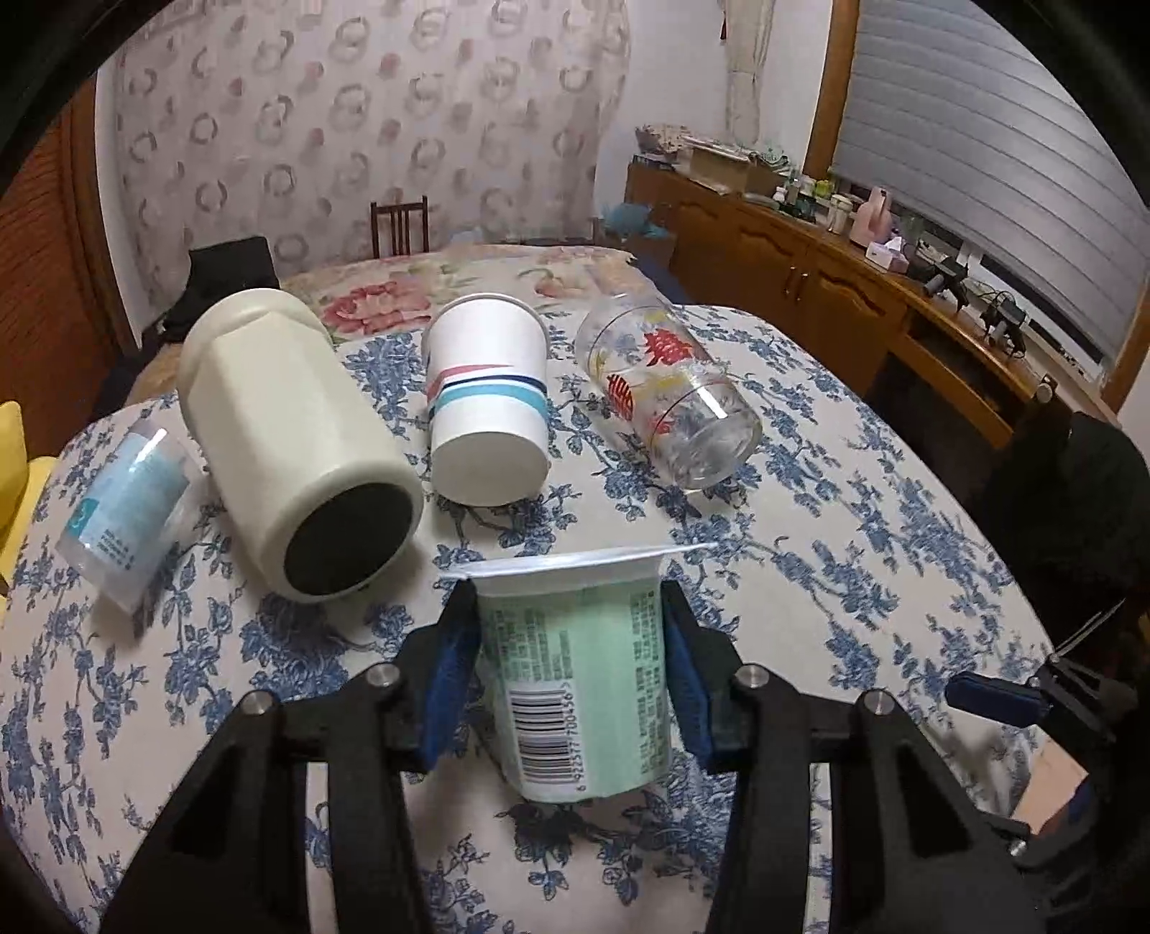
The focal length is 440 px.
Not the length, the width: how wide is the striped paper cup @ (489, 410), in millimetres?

about 52mm

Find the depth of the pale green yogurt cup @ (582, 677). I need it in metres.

about 0.087m

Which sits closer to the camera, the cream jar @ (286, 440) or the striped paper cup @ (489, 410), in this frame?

the cream jar

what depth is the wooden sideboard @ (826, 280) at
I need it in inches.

about 42.3in

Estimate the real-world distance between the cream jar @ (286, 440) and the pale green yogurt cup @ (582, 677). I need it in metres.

about 0.111m

